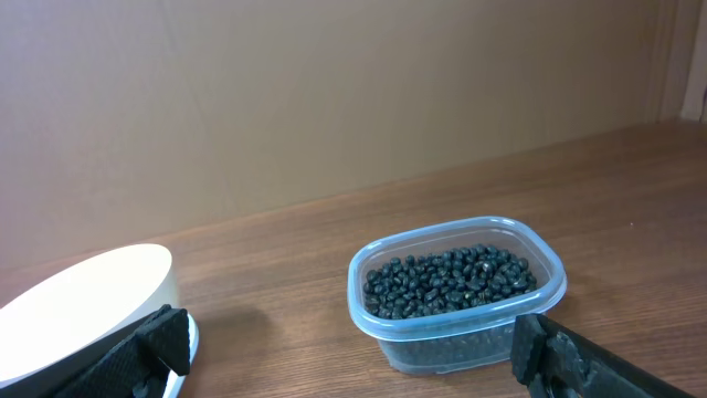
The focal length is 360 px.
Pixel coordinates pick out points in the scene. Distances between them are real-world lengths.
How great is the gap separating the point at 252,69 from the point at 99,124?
0.882 feet

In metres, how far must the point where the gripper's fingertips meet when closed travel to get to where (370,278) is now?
0.232

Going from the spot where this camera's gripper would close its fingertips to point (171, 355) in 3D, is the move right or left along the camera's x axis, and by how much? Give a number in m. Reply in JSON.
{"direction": "left", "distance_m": 0.047}

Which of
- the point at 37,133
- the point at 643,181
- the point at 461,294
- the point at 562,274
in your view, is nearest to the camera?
the point at 562,274

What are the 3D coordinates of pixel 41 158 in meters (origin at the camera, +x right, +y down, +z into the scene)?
(-0.519, -0.067, 0.596)

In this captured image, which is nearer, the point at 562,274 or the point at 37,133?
the point at 562,274

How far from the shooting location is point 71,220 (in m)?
0.651

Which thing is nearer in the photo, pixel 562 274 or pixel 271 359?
pixel 562 274

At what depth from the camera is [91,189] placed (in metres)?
0.625

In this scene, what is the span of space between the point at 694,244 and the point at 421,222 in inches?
10.90

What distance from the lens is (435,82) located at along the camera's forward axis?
55.8 centimetres

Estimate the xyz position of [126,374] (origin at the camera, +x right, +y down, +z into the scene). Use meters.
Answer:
(-0.047, 0.037, 0.074)

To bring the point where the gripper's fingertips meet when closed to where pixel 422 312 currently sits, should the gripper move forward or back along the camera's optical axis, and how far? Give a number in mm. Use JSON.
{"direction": "forward", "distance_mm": 185}

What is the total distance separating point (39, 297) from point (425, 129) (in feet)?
1.770

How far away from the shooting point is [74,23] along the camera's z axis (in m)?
0.507

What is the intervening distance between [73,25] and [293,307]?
0.509 m

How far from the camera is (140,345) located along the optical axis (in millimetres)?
78

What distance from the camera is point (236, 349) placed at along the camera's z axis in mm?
360

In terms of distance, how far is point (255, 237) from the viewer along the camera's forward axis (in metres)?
0.569

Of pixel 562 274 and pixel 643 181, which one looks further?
pixel 643 181

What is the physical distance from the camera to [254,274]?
47.5 centimetres

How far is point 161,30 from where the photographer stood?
1.683 ft

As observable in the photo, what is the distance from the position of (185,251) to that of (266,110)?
10.46 inches

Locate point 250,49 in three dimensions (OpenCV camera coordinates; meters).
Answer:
(-0.147, -0.221, 0.528)

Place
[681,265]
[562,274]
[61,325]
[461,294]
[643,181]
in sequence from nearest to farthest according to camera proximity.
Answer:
[562,274] → [461,294] → [681,265] → [61,325] → [643,181]

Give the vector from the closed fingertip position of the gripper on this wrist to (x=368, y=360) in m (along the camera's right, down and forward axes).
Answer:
(0.016, 0.107, 0.216)

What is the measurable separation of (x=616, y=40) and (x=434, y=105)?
0.286 metres
